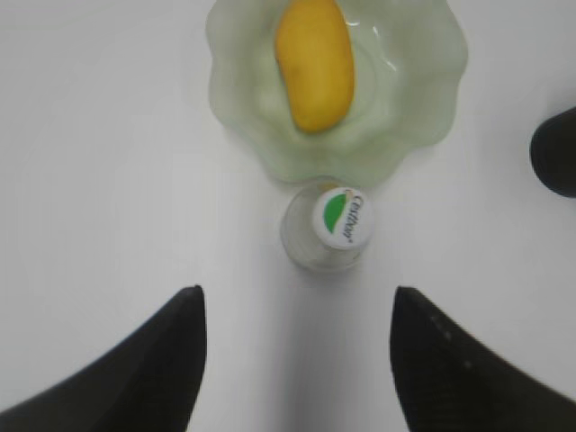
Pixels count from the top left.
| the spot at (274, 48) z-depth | 36.6 cm |
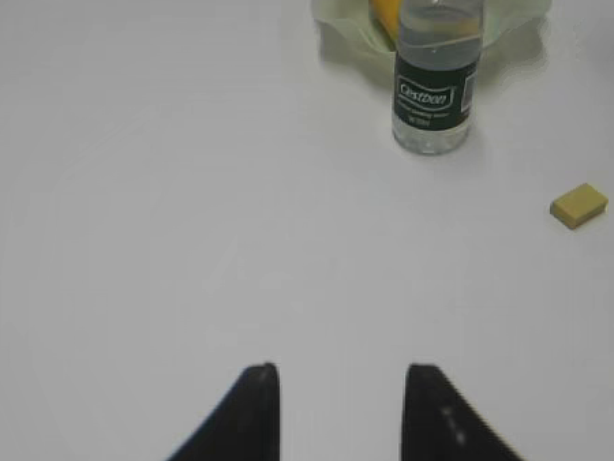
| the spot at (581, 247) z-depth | 43.7 cm |
